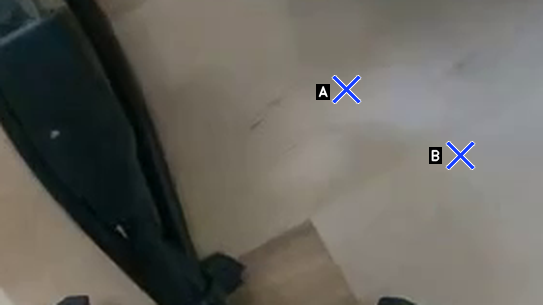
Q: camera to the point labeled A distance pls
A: around 0.102 meters
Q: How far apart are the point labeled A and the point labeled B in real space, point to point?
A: around 0.021 meters
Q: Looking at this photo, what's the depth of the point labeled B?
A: around 0.105 meters
